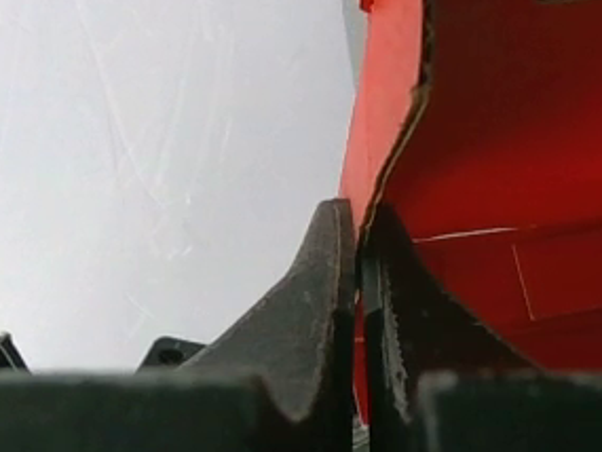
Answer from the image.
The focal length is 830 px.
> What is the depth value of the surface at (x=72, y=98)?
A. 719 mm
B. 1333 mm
A
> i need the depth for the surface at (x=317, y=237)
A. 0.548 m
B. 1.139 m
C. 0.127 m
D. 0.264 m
C
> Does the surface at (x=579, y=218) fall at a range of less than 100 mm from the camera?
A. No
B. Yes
A
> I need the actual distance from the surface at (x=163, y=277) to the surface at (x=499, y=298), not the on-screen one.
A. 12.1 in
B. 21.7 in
B
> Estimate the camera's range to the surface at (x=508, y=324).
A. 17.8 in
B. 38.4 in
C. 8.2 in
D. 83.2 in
C
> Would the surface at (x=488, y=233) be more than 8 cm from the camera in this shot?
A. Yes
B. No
A
